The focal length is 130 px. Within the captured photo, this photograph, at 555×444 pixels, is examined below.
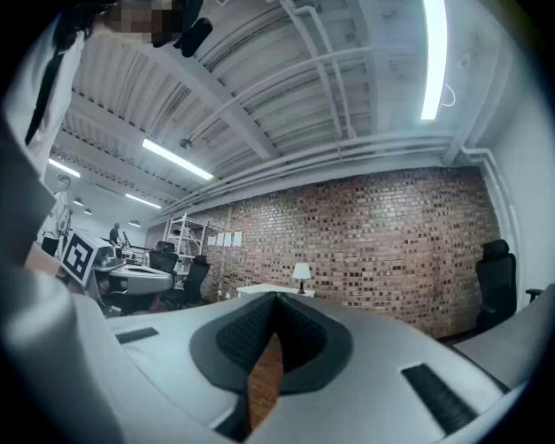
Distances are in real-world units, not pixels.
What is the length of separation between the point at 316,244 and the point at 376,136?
155.5cm

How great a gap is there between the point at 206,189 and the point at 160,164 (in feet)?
4.317

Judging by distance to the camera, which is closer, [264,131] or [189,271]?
[264,131]

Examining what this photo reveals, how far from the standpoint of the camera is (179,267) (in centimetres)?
258.7

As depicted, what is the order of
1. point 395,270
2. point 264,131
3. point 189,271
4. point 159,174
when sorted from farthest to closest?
point 159,174, point 189,271, point 264,131, point 395,270

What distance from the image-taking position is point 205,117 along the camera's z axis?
1.455 meters

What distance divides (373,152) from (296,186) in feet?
4.128

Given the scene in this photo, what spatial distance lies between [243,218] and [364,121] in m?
2.522

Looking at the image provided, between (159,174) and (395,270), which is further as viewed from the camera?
(159,174)

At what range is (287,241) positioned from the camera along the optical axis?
6.436 feet

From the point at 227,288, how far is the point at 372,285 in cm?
229.4

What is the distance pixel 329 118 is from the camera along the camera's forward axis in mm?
1456

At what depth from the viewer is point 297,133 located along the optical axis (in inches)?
69.41

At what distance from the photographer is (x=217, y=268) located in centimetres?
252.4

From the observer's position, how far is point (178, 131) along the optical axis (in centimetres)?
160.8

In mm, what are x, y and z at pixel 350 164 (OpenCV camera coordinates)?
(1094, -875, 1785)

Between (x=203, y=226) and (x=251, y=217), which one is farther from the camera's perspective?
(x=203, y=226)

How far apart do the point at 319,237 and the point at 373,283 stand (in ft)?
2.849

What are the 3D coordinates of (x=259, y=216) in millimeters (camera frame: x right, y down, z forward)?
(-315, -103, 2355)

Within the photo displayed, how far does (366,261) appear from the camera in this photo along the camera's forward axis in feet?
4.538

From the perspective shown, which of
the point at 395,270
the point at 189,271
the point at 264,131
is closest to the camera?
the point at 395,270

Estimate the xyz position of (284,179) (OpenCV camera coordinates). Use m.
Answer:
(0.126, -0.764, 2.307)

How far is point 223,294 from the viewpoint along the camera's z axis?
2252 millimetres
